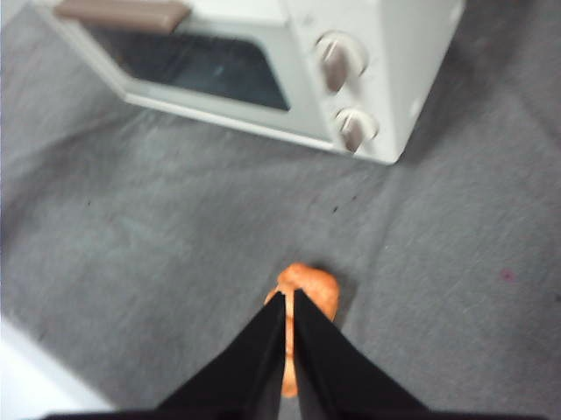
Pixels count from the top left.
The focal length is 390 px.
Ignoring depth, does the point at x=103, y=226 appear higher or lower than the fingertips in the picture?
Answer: higher
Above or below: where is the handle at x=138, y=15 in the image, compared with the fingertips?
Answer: above
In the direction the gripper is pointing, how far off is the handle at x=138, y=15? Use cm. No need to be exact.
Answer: 22 centimetres
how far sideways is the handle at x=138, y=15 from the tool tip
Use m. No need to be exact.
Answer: 0.11 metres left
